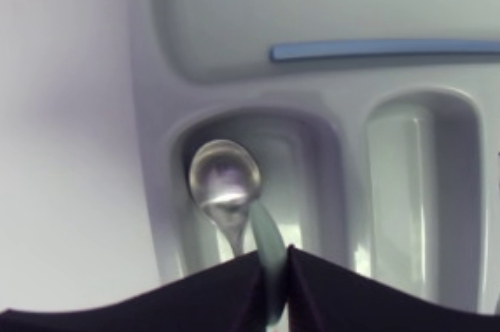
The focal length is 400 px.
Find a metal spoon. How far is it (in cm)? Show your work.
Location: (222, 175)
Edges: (205, 212), (257, 171)
Span in pixels = √((257 − 205)² + (212 − 171)²) = 66 px
Physical span ≈ 2.5 cm
Depth = focal length × physical span / span in pixels = 400 × 2.5 / 66 = 15.2 cm
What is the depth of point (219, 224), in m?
0.146
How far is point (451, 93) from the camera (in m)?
0.126
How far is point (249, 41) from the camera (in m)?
0.161
